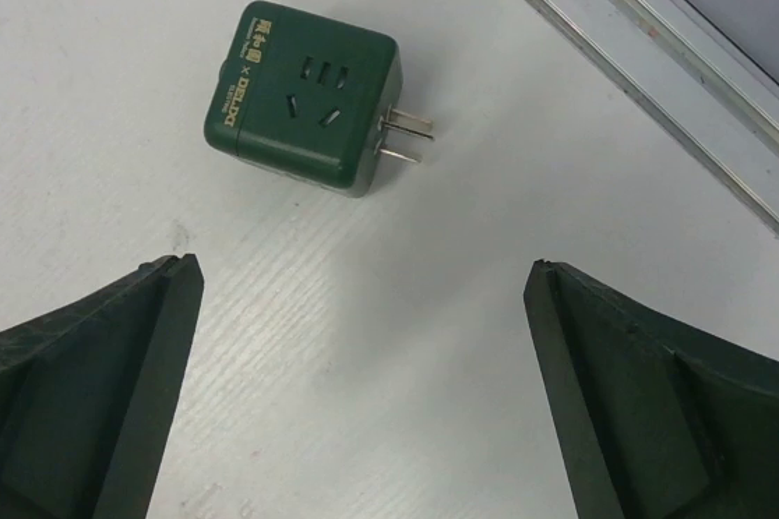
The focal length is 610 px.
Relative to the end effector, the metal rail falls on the right.
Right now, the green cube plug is 8.4 centimeters from the gripper tips.
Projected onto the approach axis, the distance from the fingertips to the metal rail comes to 13.7 centimeters.
